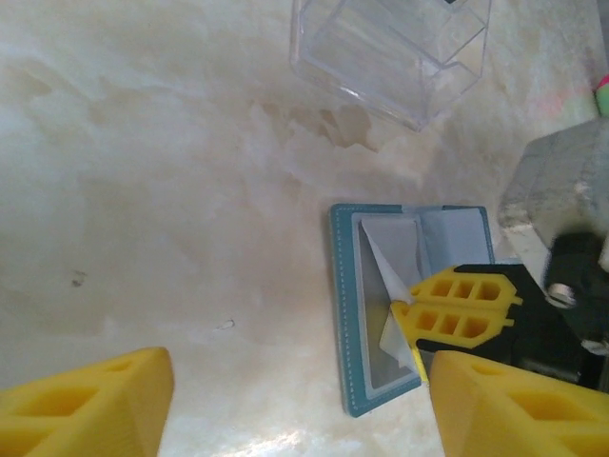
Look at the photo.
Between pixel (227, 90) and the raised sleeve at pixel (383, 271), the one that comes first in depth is pixel (227, 90).
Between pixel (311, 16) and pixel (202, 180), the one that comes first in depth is pixel (202, 180).
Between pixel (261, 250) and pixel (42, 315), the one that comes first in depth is pixel (42, 315).
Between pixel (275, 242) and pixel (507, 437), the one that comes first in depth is pixel (507, 437).
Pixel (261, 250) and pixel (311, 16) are 137 mm apart.
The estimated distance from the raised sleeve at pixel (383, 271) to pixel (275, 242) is 63 mm.
